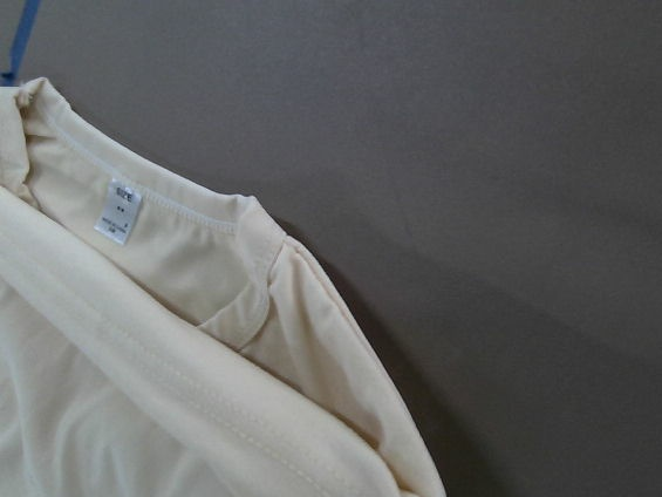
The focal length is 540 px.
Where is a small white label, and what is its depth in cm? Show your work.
Position in the image: (115, 222)
Edge pixels: (110, 238), (127, 185)
Size in the image = √((127 − 110)² + (238 − 185)²) = 56 px
Actual size ≈ 2.6 cm
Distance from the camera = focal length × actual size ÷ size in the image = 540 × 2.6 ÷ 56 = 25.1 cm
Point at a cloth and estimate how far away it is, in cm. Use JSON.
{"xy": [202, 409], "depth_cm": 20.3}
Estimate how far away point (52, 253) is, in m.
0.247
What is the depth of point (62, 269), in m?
0.243
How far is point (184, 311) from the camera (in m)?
0.240
